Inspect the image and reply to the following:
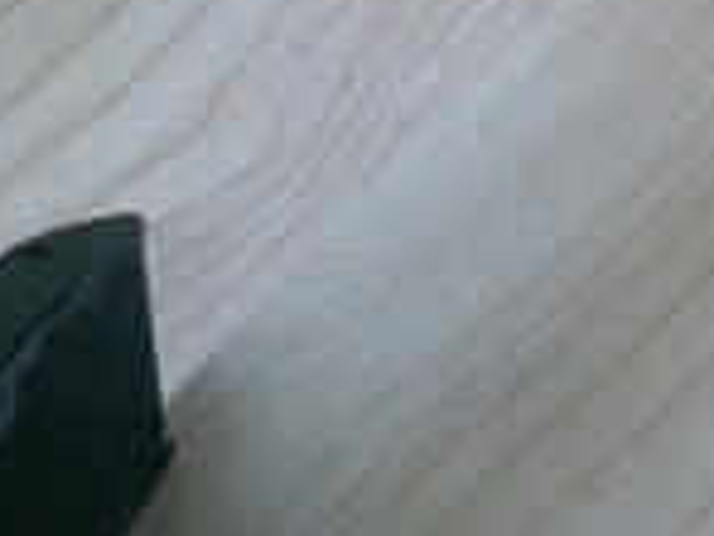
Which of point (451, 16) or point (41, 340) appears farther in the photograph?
point (451, 16)

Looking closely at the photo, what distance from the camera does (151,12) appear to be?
0.130 metres

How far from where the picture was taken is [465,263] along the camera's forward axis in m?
0.111

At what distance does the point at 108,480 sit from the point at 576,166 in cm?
6.1

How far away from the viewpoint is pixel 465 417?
10.3cm

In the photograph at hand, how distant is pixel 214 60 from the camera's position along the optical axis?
0.413 feet

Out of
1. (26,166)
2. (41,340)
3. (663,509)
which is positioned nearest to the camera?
(41,340)

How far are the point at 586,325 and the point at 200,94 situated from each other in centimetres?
5.2

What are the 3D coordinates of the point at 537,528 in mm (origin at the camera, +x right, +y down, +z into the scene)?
(17, 25, 97)

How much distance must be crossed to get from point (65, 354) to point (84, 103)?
0.178ft

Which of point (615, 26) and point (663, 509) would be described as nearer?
point (663, 509)

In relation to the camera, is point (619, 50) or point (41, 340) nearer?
point (41, 340)

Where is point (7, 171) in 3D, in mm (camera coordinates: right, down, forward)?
(-38, -11, 121)

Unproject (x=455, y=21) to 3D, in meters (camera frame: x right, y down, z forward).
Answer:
(0.012, -0.029, 0.126)

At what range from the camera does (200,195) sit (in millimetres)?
117

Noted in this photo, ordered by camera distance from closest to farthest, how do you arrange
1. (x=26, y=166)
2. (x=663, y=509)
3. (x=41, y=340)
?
1. (x=41, y=340)
2. (x=663, y=509)
3. (x=26, y=166)

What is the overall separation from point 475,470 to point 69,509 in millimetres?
40

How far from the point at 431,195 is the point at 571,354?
0.078 ft

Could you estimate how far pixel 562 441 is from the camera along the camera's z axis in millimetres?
101

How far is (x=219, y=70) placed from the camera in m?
0.125

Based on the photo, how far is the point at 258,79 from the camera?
12.4cm

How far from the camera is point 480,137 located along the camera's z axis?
11.8 centimetres

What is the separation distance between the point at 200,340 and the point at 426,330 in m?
0.023
